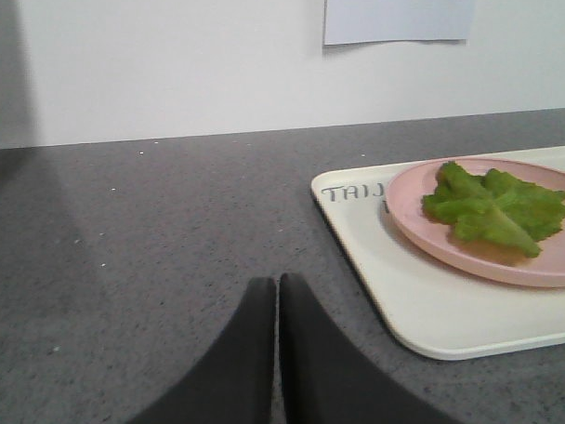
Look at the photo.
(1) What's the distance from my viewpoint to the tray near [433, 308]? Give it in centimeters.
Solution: 32.3 cm
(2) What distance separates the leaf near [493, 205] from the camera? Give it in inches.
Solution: 15.4 in
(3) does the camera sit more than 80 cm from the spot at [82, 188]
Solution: nope
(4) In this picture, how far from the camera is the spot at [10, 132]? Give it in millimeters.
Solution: 626 mm
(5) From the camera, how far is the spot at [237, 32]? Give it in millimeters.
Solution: 600 mm
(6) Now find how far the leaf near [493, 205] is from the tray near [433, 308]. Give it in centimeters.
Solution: 12.3 cm
